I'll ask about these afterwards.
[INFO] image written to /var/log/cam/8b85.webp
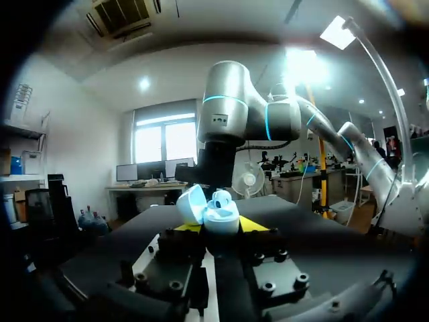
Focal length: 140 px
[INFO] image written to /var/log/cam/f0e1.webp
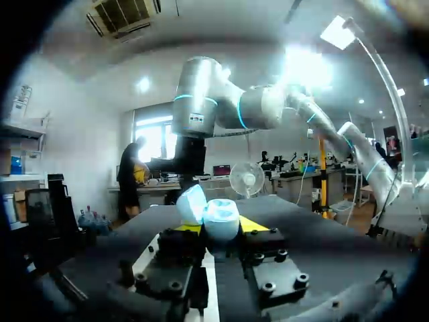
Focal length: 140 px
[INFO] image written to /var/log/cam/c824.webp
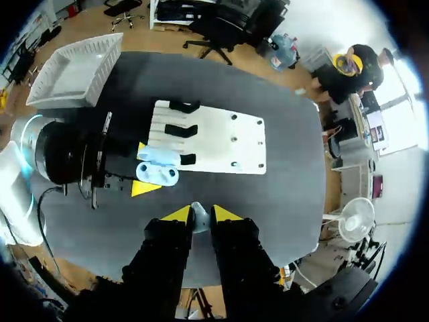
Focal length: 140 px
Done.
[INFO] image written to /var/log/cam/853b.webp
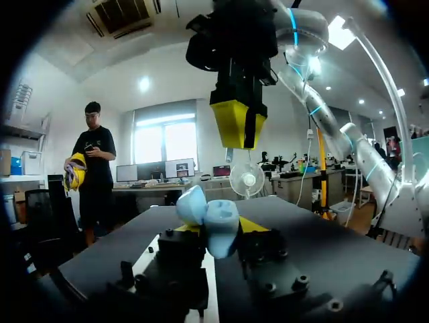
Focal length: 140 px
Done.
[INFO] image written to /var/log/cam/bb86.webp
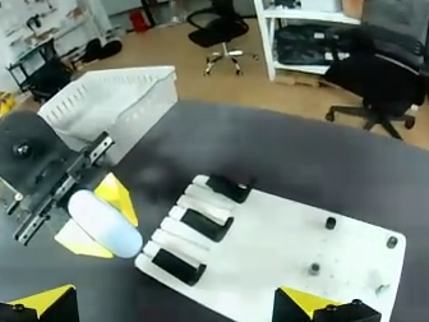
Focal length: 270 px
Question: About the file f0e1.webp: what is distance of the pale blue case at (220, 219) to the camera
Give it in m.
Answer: 0.09

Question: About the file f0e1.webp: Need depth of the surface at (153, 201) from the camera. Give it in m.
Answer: 2.53

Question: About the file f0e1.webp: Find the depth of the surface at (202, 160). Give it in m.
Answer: 0.30

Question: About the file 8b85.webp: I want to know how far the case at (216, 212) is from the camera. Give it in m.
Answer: 0.10

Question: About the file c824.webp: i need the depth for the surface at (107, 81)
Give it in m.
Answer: 0.29

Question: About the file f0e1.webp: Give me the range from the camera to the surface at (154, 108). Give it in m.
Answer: 2.79

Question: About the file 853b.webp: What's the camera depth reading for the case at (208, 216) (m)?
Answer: 0.09

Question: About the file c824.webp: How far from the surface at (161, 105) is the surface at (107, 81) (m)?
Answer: 0.20

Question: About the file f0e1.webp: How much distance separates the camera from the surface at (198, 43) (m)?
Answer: 1.35

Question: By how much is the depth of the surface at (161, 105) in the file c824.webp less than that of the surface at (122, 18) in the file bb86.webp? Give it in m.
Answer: 4.06

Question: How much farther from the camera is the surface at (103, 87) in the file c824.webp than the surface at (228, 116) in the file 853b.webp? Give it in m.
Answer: 0.18

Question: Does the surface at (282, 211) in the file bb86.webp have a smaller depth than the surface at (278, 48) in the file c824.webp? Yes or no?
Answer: yes

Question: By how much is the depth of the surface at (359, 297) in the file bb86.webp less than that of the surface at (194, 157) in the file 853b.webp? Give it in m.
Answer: 2.60

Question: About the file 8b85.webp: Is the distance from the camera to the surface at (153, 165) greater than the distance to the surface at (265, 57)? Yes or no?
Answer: yes

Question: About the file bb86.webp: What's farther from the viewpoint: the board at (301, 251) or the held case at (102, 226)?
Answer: board

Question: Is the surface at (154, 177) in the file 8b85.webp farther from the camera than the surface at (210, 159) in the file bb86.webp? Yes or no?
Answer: yes

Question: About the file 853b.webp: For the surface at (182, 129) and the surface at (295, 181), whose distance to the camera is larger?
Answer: surface at (182, 129)

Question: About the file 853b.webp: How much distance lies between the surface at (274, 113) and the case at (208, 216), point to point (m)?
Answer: 3.17

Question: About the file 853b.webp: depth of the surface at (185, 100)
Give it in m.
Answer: 2.81

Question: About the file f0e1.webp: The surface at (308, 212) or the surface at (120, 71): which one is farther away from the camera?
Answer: surface at (120, 71)

